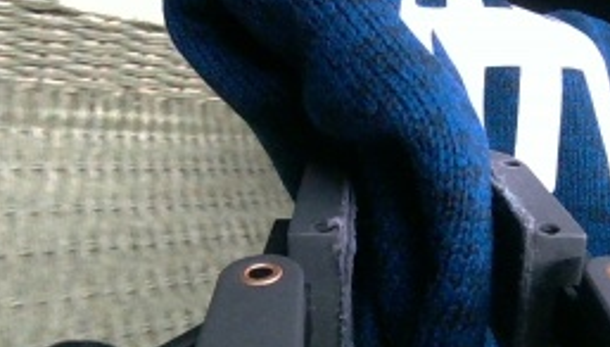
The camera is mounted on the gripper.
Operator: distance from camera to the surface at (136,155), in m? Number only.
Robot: 0.347
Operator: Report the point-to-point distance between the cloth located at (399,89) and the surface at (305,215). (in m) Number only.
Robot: 0.025
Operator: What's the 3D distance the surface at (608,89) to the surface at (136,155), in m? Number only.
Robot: 0.283
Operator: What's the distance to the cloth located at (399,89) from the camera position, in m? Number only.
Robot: 0.080
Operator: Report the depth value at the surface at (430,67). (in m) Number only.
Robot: 0.082
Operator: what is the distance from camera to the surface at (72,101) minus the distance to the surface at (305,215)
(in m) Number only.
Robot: 0.267
